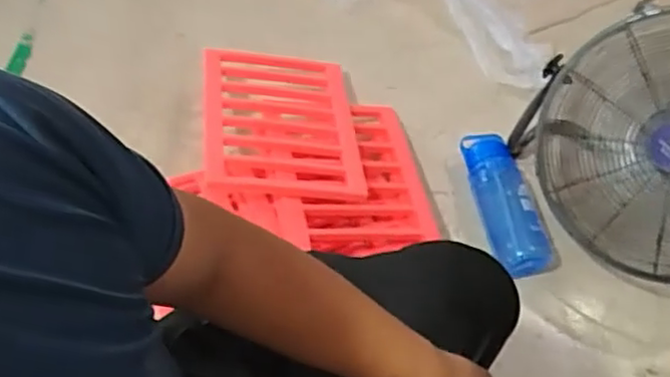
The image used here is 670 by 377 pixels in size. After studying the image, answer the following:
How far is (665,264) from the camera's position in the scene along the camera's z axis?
123.7 cm

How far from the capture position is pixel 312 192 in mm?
1190

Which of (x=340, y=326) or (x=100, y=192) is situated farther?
(x=340, y=326)

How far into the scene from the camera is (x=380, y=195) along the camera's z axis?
1301 millimetres

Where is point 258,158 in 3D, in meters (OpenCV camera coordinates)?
(-0.142, -0.055, 1.230)

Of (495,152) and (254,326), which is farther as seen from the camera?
(495,152)

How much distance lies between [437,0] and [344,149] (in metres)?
0.49

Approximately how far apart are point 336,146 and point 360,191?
0.358ft

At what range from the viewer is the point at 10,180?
0.28 m

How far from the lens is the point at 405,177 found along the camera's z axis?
51.95 inches

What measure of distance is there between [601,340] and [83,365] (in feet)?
3.88

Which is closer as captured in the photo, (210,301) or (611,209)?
(210,301)

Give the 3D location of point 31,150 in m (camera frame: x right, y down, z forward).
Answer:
(-0.132, -0.016, 0.288)

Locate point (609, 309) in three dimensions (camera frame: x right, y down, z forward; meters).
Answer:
(0.533, 0.235, 1.287)

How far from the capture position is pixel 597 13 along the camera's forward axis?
1.60 m

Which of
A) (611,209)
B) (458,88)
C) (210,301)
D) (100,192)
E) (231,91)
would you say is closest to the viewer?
(100,192)

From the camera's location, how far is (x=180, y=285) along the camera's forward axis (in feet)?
1.72

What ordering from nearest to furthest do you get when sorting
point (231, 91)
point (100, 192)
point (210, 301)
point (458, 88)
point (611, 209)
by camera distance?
point (100, 192) < point (210, 301) < point (611, 209) < point (231, 91) < point (458, 88)

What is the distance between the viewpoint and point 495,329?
66.2 cm

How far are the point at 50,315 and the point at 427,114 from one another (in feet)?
4.20

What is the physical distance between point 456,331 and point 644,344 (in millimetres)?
790

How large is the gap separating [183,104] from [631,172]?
935 mm

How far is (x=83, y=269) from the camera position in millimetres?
298
